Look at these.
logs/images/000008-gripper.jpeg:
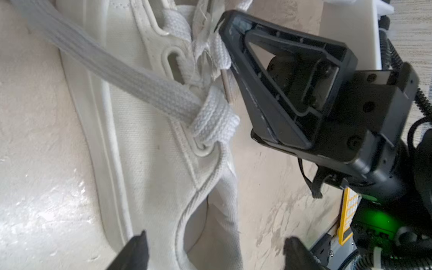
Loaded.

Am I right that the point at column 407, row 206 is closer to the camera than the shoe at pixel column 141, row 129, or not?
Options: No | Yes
No

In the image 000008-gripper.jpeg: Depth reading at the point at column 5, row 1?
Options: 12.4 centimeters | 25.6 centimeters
12.4 centimeters

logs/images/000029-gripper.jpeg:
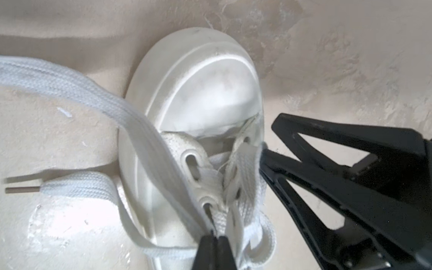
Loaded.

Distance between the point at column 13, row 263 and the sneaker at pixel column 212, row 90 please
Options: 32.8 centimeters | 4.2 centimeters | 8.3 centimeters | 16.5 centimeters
16.5 centimeters

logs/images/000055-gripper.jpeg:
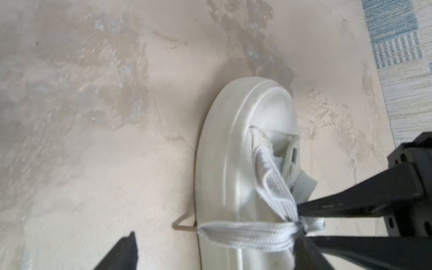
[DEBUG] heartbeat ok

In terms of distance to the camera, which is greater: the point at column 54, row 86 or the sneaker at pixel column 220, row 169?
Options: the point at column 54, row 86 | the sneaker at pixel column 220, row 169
the sneaker at pixel column 220, row 169

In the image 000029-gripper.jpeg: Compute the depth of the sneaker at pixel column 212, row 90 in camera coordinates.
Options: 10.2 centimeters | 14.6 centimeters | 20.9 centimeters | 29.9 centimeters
14.6 centimeters

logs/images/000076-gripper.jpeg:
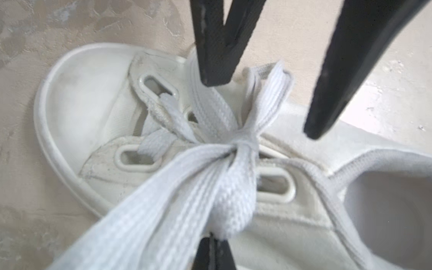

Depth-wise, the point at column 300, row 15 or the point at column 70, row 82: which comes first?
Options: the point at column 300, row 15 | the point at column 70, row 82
the point at column 70, row 82

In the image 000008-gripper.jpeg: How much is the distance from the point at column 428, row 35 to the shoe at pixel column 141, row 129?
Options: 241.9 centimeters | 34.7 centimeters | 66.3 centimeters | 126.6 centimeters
66.3 centimeters

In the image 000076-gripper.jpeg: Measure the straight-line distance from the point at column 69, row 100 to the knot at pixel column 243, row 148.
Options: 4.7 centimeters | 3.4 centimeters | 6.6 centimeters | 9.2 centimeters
9.2 centimeters

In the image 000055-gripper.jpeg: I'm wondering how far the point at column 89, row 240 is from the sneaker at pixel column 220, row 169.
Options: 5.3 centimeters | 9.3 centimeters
9.3 centimeters

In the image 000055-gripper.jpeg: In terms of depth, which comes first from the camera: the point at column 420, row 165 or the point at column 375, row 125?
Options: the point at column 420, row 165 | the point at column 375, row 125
the point at column 420, row 165

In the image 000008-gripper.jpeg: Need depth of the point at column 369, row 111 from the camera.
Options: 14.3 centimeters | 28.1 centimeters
14.3 centimeters

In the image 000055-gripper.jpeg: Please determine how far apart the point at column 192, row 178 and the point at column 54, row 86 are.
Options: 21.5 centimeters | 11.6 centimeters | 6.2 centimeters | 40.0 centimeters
11.6 centimeters

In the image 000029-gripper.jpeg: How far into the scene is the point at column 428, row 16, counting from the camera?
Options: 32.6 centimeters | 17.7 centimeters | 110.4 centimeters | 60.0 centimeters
32.6 centimeters

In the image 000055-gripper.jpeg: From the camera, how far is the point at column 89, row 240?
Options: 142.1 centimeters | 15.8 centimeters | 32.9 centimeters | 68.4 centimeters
15.8 centimeters

